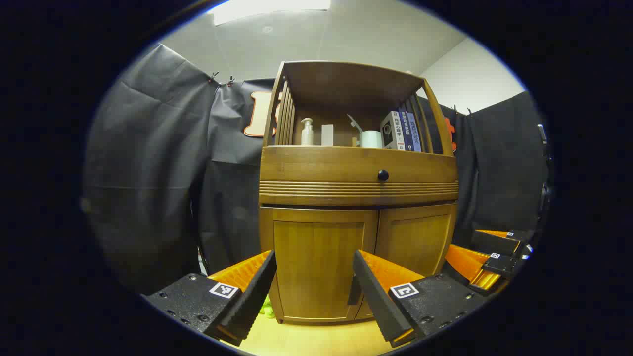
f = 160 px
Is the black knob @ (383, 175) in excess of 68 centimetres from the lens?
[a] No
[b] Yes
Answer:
[a]
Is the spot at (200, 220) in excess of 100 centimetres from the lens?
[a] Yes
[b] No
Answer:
[b]
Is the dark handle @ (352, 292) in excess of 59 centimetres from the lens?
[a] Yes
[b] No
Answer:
[b]
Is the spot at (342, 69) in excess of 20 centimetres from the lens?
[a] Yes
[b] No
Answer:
[a]
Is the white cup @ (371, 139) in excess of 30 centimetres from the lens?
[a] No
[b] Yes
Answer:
[b]
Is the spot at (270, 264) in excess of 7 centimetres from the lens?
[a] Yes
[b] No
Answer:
[a]
